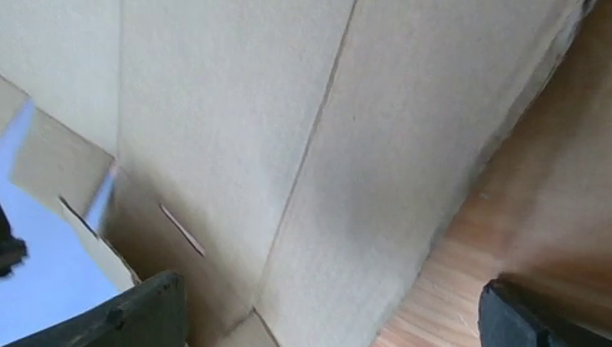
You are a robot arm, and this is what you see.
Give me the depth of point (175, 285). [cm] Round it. ~14cm.
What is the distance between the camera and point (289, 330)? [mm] ~213mm.
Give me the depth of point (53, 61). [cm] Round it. ~24cm.
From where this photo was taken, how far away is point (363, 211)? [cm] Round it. ~16cm.
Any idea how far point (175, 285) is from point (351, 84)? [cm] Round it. ~7cm.
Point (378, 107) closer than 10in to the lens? Yes.
